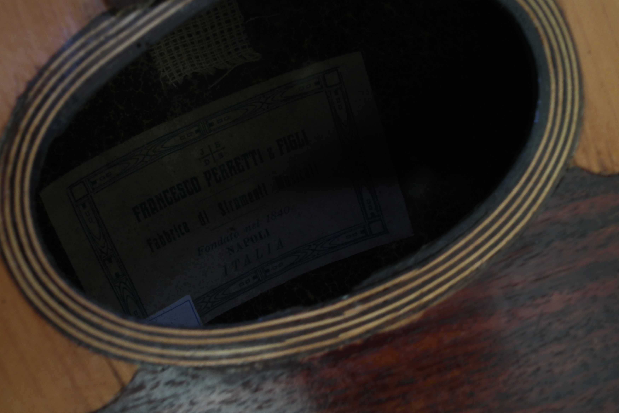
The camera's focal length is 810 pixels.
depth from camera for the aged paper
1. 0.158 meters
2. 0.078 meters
1.
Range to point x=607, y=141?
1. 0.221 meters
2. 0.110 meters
2.
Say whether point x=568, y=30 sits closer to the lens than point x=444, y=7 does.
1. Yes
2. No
1.
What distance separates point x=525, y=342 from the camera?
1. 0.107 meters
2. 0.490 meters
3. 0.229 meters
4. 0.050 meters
1.
